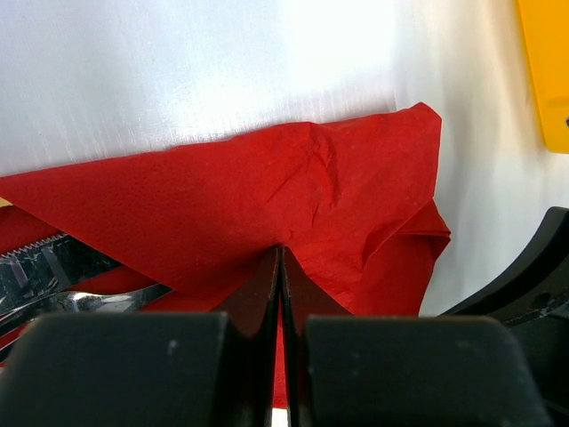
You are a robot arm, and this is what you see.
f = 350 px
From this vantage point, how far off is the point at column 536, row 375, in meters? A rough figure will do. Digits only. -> 0.15
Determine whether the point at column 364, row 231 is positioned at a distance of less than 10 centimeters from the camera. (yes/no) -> no
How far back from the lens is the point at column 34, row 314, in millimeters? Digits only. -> 104
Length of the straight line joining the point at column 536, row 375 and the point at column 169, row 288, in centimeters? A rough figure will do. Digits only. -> 16
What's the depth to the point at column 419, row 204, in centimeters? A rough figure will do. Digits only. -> 17
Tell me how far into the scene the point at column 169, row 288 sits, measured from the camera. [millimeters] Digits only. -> 124
